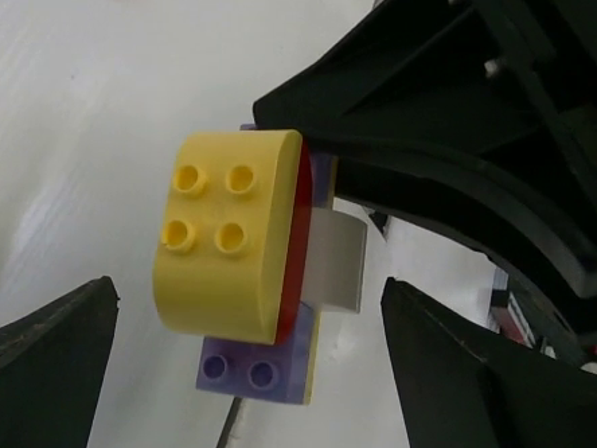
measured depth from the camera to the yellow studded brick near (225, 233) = 137 mm.
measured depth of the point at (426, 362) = 110 mm.
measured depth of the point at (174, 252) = 138 mm.
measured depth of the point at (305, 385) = 170 mm.
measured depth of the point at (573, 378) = 80 mm.
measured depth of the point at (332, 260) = 173 mm.
